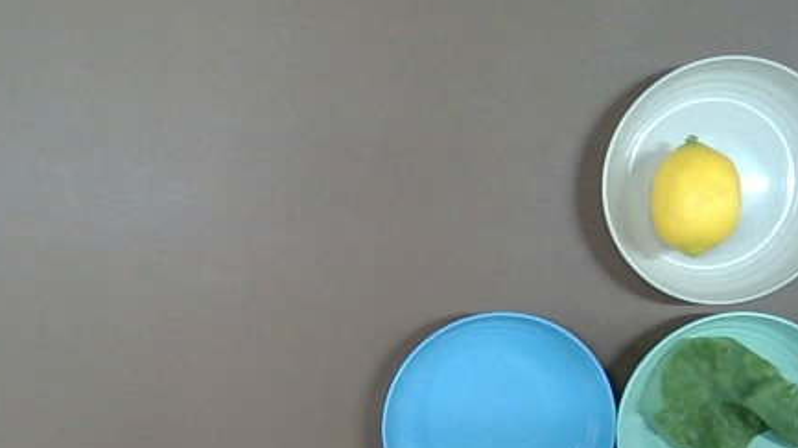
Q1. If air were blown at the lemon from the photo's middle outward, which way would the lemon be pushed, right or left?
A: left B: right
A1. B

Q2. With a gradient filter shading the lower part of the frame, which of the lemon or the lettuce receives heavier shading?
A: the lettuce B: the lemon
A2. A

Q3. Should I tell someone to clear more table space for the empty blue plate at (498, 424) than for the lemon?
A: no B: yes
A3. B

